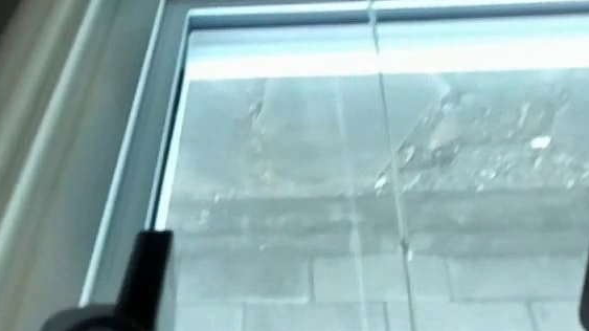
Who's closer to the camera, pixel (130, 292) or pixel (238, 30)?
pixel (130, 292)
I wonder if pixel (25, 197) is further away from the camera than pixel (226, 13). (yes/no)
no
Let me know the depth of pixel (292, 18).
65.3 centimeters
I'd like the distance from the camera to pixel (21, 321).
36.3 centimeters
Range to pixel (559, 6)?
65.8 centimeters
